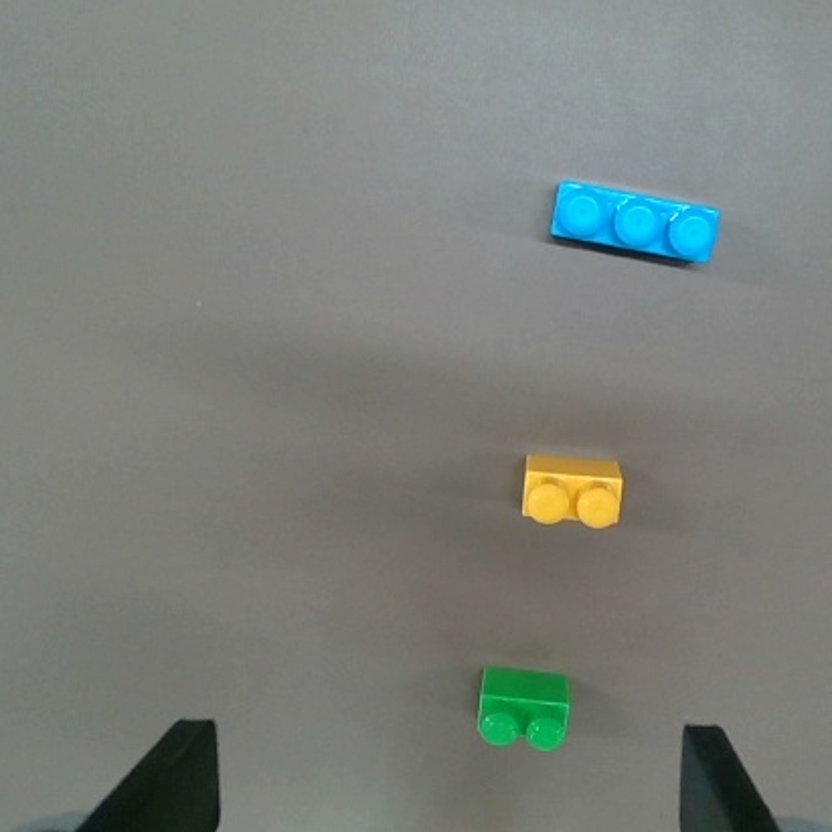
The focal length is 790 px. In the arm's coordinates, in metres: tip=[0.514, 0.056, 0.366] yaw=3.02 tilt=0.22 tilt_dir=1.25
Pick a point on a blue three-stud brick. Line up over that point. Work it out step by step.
Blue three-stud brick: at (636, 221)
Where the gripper would land: (511, 366)
Gap right in the picture: about 0.074 m
Gap up in the picture: about 0.093 m
Picture right, in the arm's axes = (cos(yaw), sin(yaw)) = (cos(3.02), sin(3.02)) = (-0.993, 0.121)
Picture up, in the arm's axes = (-sin(yaw), cos(yaw)) = (-0.121, -0.993)
Move = gap right * picture right + gap up * picture up = 0.074 * (-0.993, 0.121) + 0.093 * (-0.121, -0.993) = (-0.085, -0.083) m
Target = tip + move = (0.514, 0.056) + (-0.085, -0.083) = (0.429, -0.027) m
Distance to move = sqrt((-0.085)^2 + (-0.083)^2) = 0.119 m
Lined up to begin with (within 0.02 m)? 0.119 >= 0.02, so no
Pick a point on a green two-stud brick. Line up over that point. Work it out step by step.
Green two-stud brick: at (525, 707)
Where the gripper would land: (511, 366)
Gap right in the picture: about 0.008 m
Gap up in the picture: about -0.235 m
Picture right, in the arm's axes = (cos(yaw), sin(yaw)) = (cos(3.02), sin(3.02)) = (-0.993, 0.121)
Picture up, in the arm's axes = (-sin(yaw), cos(yaw)) = (-0.121, -0.993)
Move = gap right * picture right + gap up * picture up = 0.008 * (-0.993, 0.121) + (-0.235) * (-0.121, -0.993) = (0.020, 0.234) m
Target = tip + move = (0.514, 0.056) + (0.020, 0.234) = (0.534, 0.290) m
Distance to move = sqrt(0.020^2 + 0.234^2) = 0.235 m
Lined up to begin with (within 0.02 m)? 0.235 >= 0.02, so no
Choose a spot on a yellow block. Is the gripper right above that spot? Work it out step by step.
Yellow block: at (571, 492)
Where the gripper would land: (511, 366)
Gap right in the picture: about 0.039 m
Gap up in the picture: about -0.073 m
Picture right, in the arm's axes = (cos(yaw), sin(yaw)) = (cos(3.02), sin(3.02)) = (-0.993, 0.121)
Picture up, in the arm's axes = (-sin(yaw), cos(yaw)) = (-0.121, -0.993)
Move = gap right * picture right + gap up * picture up = 0.039 * (-0.993, 0.121) + (-0.073) * (-0.121, -0.993) = (-0.030, 0.077) m
Target = tip + move = (0.514, 0.056) + (-0.030, 0.077) = (0.484, 0.133) m
Distance to move = sqrt((-0.030)^2 + 0.077^2) = 0.083 m
Lined up (within 0.02 m)? 0.083 >= 0.02, so no
